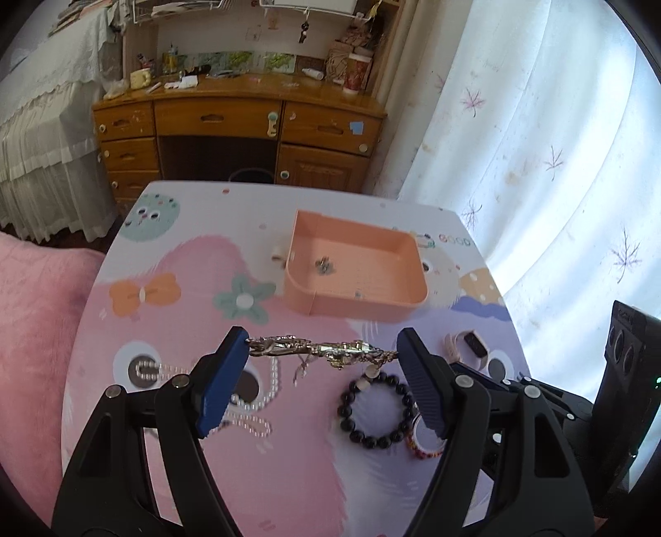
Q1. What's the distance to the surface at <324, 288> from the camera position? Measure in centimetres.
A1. 32.8 centimetres.

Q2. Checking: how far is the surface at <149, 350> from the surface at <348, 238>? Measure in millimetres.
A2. 311 millimetres.

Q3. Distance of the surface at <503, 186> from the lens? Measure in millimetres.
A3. 373 millimetres.

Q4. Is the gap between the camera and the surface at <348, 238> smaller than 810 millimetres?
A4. Yes.

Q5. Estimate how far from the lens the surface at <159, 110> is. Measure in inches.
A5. 26.0 inches.

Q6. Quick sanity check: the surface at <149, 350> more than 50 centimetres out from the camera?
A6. No.

